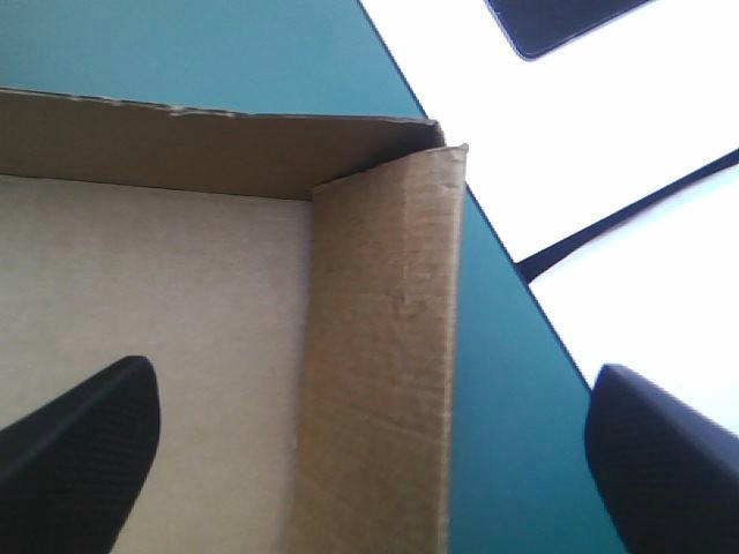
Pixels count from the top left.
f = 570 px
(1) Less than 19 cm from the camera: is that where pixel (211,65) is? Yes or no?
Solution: no
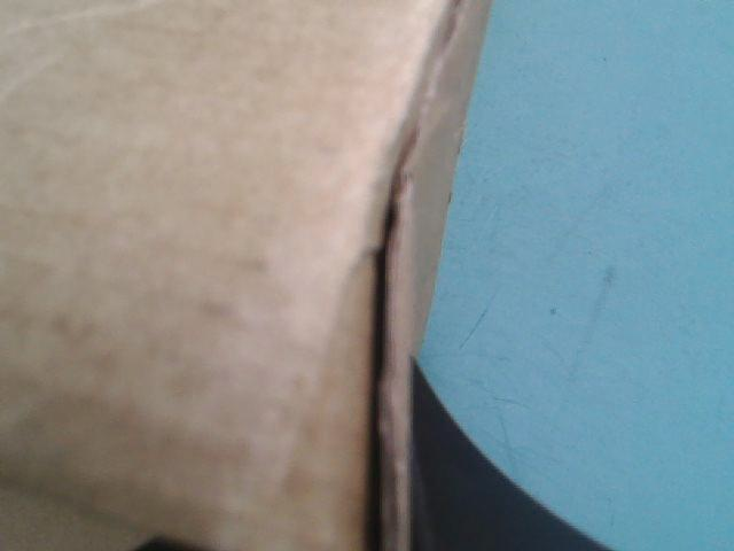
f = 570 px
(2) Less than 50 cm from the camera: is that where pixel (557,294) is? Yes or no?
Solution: yes
